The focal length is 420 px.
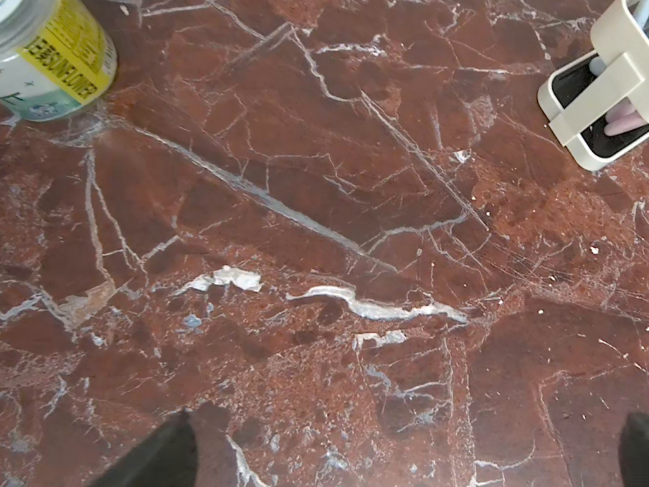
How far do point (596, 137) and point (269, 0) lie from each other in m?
0.282

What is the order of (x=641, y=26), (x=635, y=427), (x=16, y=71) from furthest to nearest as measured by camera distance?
(x=16, y=71) > (x=641, y=26) > (x=635, y=427)

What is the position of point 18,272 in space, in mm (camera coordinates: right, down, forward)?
(-190, 15, 318)

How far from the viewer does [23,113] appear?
0.324 m

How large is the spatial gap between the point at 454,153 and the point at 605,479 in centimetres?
23.8

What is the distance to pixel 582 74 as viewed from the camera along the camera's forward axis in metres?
0.301

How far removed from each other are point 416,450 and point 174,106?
0.926 feet

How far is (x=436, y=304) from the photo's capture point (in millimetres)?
299

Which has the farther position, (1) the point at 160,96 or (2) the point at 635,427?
(1) the point at 160,96

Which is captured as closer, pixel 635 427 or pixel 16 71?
pixel 635 427

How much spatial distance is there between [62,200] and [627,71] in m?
0.375

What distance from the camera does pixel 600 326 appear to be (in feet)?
0.948

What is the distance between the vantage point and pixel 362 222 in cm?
31.1

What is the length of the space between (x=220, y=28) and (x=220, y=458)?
286mm

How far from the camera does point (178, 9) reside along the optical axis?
0.345 metres

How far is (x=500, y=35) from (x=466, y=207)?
14.9cm

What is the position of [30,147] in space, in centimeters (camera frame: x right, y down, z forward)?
(-19.6, -6.4, 33.1)

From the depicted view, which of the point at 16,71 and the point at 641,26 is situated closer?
the point at 641,26

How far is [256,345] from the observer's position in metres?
0.302

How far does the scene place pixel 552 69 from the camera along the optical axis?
1.060 ft

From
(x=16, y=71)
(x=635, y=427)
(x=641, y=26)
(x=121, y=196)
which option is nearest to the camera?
(x=635, y=427)

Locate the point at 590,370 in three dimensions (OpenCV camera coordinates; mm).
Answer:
(191, 86, 285)

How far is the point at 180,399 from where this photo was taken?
0.300 m
